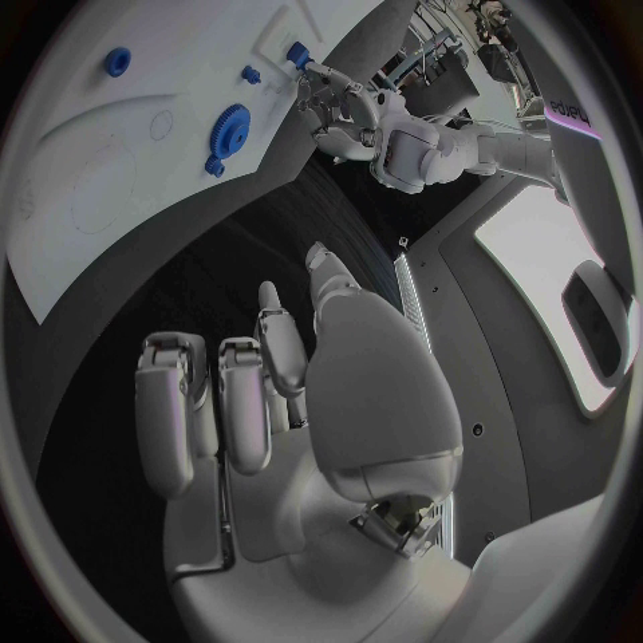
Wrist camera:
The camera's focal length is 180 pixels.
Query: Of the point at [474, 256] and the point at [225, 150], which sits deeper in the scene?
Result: The point at [474, 256]
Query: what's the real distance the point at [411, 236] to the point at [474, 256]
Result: 4.5 feet
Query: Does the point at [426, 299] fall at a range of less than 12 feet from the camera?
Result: Yes
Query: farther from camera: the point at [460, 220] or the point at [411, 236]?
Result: The point at [411, 236]
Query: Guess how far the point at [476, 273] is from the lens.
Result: 5.1 feet
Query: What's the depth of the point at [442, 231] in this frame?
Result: 7.8 feet
